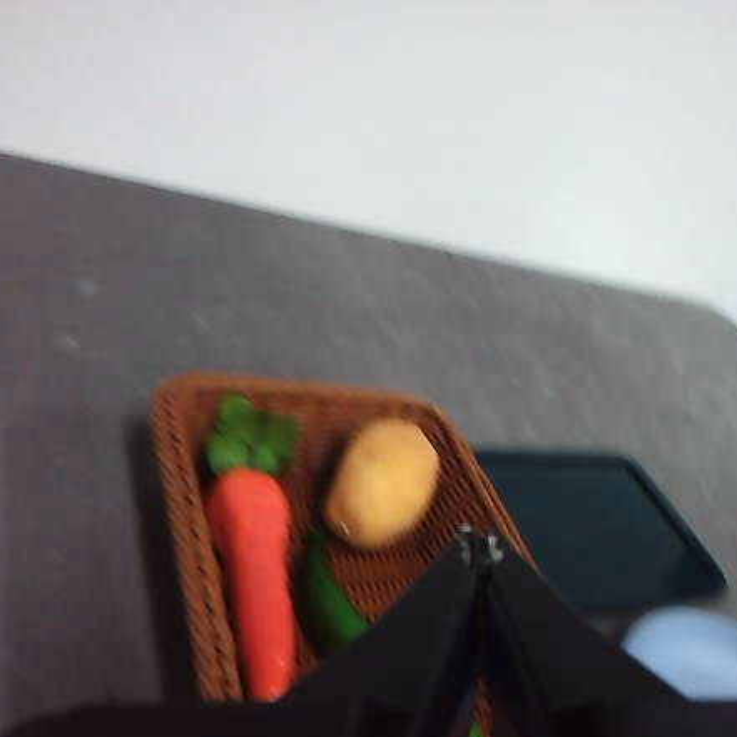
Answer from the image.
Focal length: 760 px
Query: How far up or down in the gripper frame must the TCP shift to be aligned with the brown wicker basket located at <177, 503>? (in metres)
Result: The TCP, moving up or down in the end effector's frame to center on the brown wicker basket located at <177, 503>, needs to go 0.101 m down.
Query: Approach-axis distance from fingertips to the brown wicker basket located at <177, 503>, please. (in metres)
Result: Close to 0.208 m.
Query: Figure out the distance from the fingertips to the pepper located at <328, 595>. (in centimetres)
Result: Approximately 28.0 cm.
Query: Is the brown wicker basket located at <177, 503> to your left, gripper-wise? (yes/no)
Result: yes
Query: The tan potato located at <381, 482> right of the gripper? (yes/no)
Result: no
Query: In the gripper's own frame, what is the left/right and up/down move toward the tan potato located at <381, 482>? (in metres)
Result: In the end effector's frame, pointing the fingers straight at the tan potato located at <381, 482> calls for a shift of 0.056 m left and 0.122 m down.
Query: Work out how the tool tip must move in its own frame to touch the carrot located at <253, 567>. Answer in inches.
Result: The TCP reaches the carrot located at <253, 567> after a tool-frame translation of 4.5 in left, 5.4 in down and 8.3 in forward.
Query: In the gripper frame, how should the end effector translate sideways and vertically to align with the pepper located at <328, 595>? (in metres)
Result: The sideways and vertical offset from the gripper's axis to the pepper located at <328, 595> is 0.078 m left and 0.159 m down.
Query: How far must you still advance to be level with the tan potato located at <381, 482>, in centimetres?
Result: Something like 27.3 cm.
